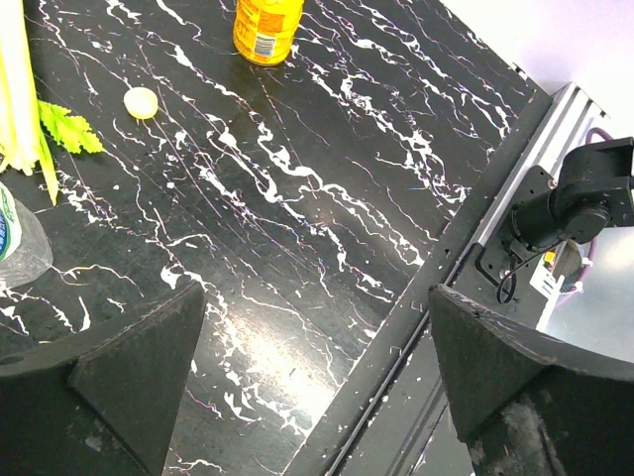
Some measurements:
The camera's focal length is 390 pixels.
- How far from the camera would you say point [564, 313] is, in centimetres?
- 48.9 centimetres
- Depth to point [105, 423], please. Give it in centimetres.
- 8.2 centimetres
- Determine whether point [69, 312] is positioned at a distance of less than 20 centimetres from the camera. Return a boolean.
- false
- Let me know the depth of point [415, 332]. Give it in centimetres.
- 42.5 centimetres
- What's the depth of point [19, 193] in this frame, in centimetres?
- 33.8 centimetres
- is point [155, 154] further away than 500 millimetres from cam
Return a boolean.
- false
